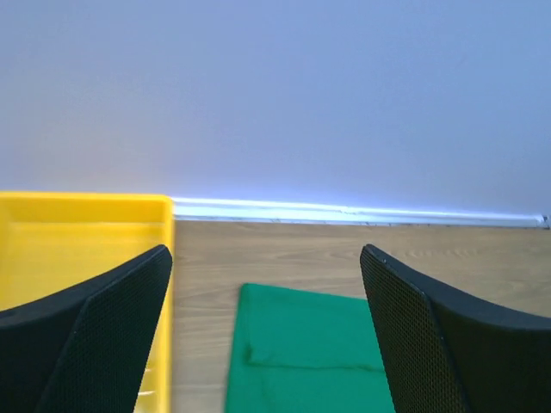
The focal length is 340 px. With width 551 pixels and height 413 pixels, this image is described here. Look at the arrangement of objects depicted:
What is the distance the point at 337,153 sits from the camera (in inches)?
22.53

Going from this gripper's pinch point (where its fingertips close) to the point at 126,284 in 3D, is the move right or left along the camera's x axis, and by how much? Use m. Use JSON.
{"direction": "left", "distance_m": 0.042}

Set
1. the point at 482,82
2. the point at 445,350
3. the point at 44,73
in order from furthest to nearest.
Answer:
1. the point at 482,82
2. the point at 44,73
3. the point at 445,350

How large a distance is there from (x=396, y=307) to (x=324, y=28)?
15.43 inches

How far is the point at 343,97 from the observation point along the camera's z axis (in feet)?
1.593

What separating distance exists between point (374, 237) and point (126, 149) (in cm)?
46.8

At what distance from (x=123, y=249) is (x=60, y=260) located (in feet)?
0.282

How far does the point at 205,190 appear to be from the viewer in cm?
60.1

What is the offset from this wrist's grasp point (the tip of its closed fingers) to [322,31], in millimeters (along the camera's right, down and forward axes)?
(60, -236, 258)

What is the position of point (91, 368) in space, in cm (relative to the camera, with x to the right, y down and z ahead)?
(-4.9, 4.1, 8.7)

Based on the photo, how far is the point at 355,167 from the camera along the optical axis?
60.6 cm

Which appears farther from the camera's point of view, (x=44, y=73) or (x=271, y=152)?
(x=271, y=152)

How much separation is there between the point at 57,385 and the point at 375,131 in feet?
1.768

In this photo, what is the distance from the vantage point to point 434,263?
659 millimetres

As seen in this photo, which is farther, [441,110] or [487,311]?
[441,110]

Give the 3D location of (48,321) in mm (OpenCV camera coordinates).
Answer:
(-49, 24, 71)

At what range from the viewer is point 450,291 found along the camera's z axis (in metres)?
0.093

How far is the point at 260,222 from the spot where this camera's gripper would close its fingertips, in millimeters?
468

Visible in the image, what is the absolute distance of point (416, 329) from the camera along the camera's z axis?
0.090 metres

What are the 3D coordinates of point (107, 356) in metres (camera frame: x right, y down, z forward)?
(-0.049, 0.041, 0.095)

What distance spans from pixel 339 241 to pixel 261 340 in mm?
242

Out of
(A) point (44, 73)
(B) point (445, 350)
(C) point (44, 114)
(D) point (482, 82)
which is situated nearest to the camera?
(B) point (445, 350)

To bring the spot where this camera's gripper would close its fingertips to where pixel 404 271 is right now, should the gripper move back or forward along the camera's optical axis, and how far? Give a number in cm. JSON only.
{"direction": "back", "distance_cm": 4.0}

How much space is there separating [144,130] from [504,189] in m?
0.729

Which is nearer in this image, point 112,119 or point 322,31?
point 322,31

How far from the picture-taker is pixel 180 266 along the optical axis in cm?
53.1

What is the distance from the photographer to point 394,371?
0.107 m
